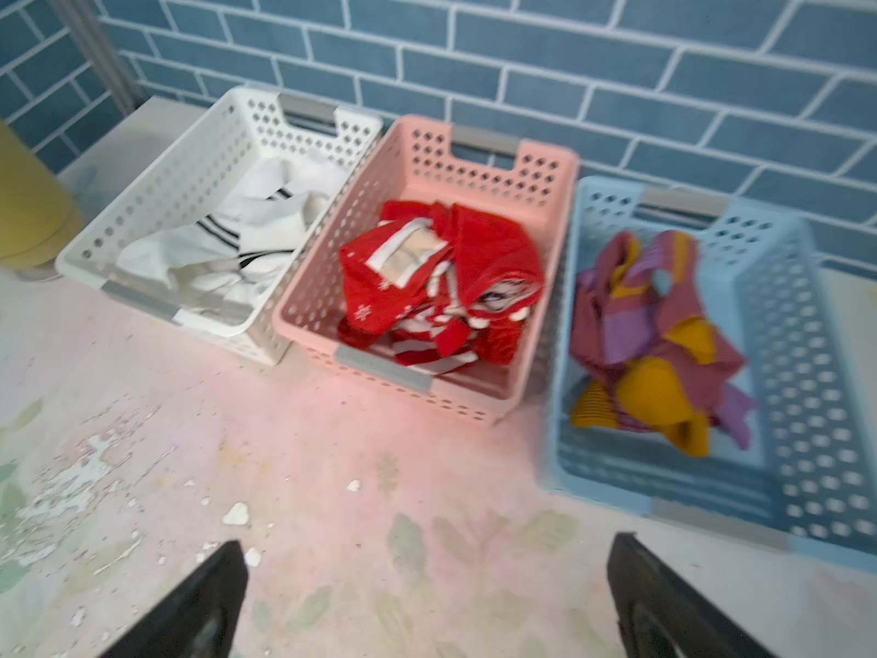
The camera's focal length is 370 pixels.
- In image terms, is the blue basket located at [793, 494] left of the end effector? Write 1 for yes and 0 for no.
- 0
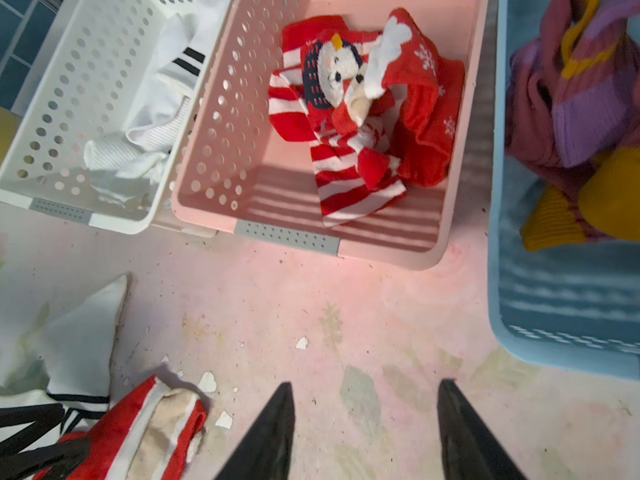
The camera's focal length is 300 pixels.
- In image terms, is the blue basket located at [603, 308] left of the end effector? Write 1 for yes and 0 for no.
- 0
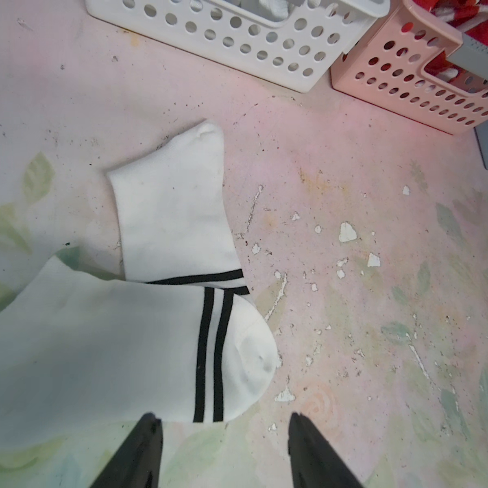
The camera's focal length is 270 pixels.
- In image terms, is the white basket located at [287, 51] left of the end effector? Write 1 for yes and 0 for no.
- 0
